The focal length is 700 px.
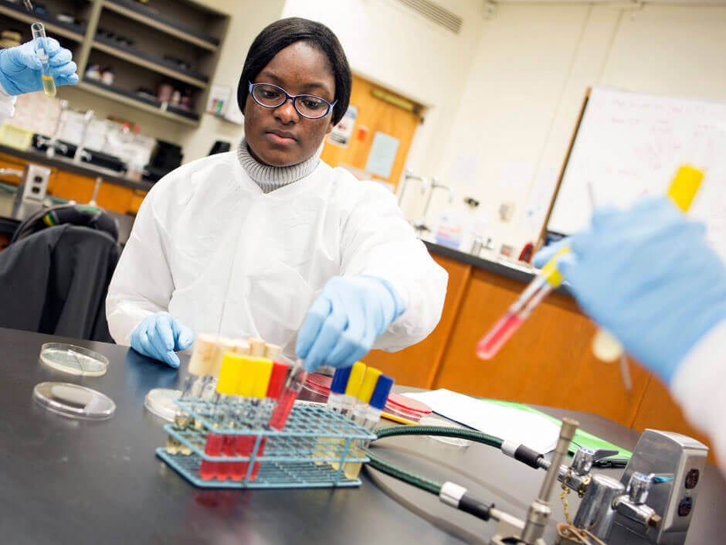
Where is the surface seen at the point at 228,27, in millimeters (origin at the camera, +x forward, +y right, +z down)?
(5586, -1070, -1954)

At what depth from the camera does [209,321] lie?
1614 millimetres

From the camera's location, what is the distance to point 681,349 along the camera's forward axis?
693mm

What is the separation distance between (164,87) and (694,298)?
5586mm

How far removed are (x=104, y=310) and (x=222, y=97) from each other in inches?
143

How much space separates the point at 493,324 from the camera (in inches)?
133

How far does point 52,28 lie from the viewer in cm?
487

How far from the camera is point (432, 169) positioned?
6.14 metres

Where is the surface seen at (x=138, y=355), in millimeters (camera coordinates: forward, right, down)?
(1226, -394, 146)

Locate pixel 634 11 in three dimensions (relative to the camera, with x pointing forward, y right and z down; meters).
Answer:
(5.08, 1.96, -1.88)

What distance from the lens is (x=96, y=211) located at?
2132 mm

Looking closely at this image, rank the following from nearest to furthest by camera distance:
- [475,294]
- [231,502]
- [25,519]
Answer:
[25,519] < [231,502] < [475,294]

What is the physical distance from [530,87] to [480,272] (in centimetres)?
271

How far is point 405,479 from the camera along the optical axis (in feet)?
3.14

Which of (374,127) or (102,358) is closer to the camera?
(102,358)

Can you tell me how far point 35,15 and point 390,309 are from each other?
15.5ft

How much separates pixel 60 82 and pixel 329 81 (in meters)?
0.67

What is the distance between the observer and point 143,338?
1202 mm

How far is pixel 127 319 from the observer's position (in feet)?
5.04

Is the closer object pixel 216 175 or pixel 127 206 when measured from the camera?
pixel 216 175

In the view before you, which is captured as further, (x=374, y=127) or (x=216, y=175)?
(x=374, y=127)

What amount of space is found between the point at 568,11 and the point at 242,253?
15.5ft

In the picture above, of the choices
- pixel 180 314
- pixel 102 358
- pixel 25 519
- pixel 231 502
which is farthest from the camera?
pixel 180 314
